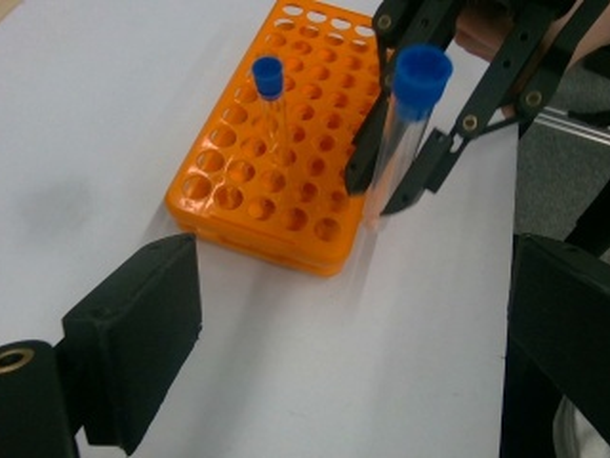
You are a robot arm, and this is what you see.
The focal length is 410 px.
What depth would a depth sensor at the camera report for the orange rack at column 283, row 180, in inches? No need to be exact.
11
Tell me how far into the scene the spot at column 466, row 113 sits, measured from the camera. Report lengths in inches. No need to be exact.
6
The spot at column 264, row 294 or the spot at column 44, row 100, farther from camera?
spot at column 44, row 100
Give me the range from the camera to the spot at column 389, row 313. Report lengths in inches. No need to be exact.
12
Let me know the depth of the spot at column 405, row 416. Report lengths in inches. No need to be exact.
10
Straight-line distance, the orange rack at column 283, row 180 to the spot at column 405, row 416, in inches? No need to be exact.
7
